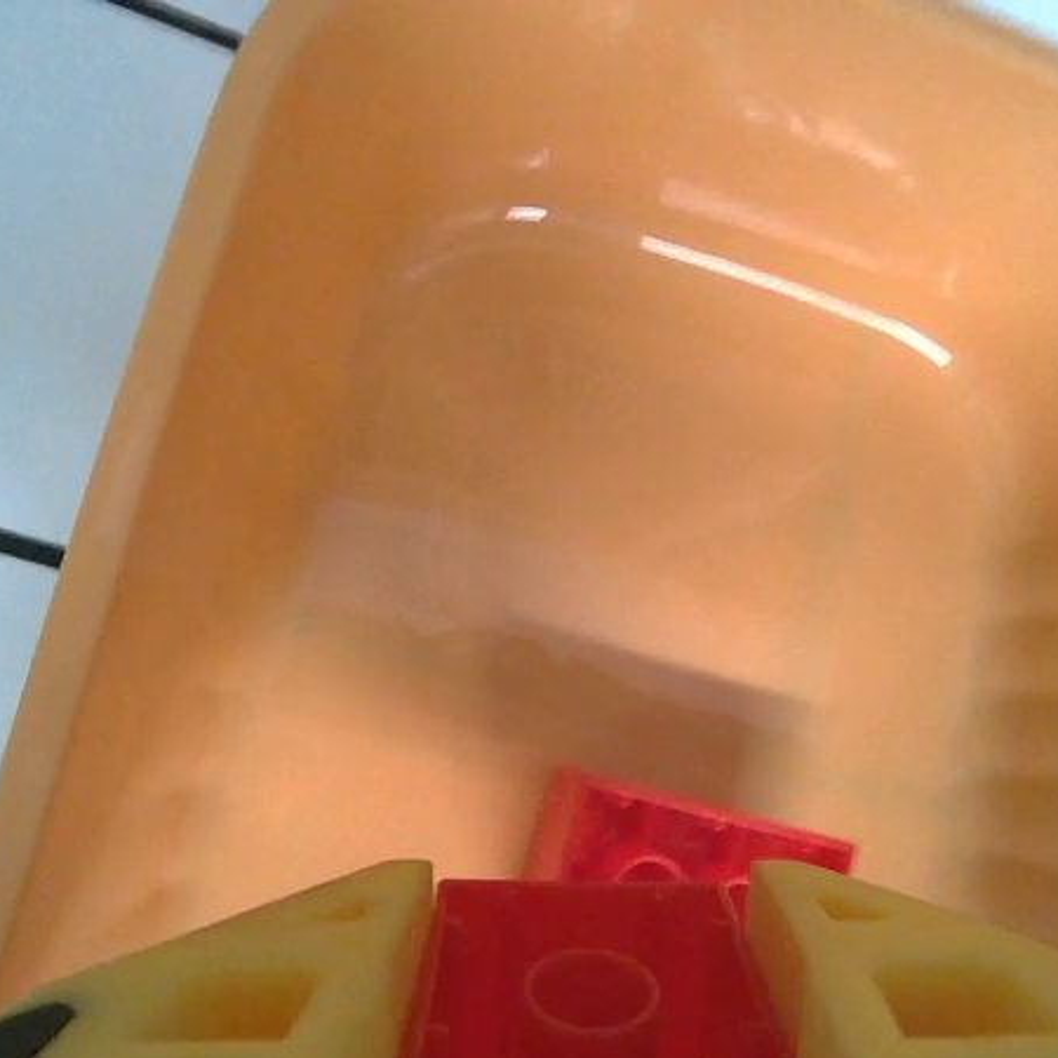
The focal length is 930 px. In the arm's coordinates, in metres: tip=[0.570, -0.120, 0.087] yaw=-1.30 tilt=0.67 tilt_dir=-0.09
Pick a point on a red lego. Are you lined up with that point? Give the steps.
Red lego: at (593, 1023)
Going straight down, the gripper lands at: (590, 908)
Offset right in the image ~ -0.004 m
Offset up in the image ~ -0.006 m
Image right, in the arm's axes = (cos(yaw), sin(yaw)) = (cos(-1.30), sin(-1.30)) = (0.267, -0.964)
Image up, in the arm's axes = (-sin(yaw), cos(yaw)) = (0.964, 0.267)
Move = offset right * image right + offset up * image up = -0.004 * (0.267, -0.964) + (-0.006) * (0.964, 0.267) = (-0.007, 0.002) m
New position = tip + move = (0.570, -0.120) + (-0.007, 0.002) = (0.563, -0.118) m
Distance to move = sqrt((-0.007)**2 + 0.002**2) = 0.007 m
Lined up (within 0.02 m)? 0.007 < 0.02, so yes
